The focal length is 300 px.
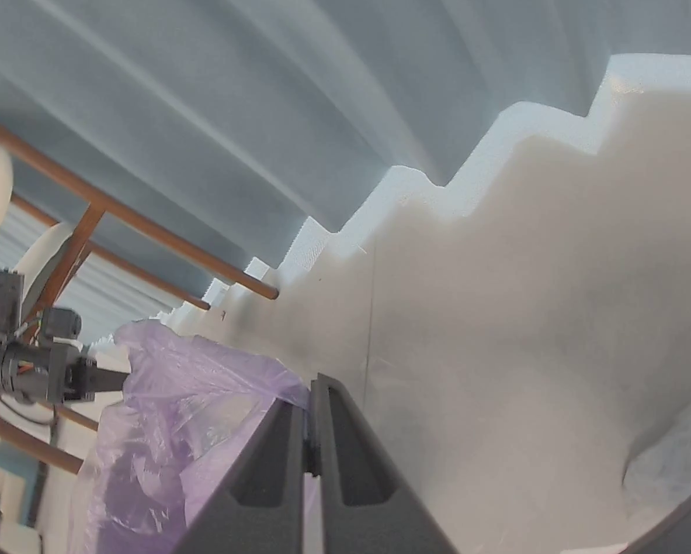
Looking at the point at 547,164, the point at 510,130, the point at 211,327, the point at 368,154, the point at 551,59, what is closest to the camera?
the point at 551,59

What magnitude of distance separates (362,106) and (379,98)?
0.049 meters

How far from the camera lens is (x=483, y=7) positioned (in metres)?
0.239

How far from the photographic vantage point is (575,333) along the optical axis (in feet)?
0.803

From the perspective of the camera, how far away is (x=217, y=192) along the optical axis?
0.493 m

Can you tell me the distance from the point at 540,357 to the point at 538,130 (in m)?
0.303

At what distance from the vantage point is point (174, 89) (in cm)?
29.7

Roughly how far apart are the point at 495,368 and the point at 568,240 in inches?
5.98

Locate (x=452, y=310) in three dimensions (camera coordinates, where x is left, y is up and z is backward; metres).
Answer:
(-0.122, -0.040, -0.338)

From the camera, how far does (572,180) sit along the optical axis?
0.298 meters

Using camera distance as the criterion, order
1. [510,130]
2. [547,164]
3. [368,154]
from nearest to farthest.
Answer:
[547,164] < [510,130] < [368,154]

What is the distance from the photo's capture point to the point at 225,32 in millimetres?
283

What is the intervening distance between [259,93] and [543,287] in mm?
411

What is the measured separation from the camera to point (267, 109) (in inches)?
14.20

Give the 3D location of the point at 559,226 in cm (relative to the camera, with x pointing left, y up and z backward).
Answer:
(-23.6, 4.8, -29.1)

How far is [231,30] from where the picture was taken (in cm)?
28.5

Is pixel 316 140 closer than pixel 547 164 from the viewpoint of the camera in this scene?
No

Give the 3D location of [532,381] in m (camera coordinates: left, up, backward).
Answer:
(-0.174, -0.100, -0.254)

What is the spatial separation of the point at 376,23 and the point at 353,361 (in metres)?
0.402

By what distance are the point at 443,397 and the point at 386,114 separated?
0.321m

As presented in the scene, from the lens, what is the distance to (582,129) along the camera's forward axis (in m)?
0.308

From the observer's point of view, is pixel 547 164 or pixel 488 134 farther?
pixel 488 134
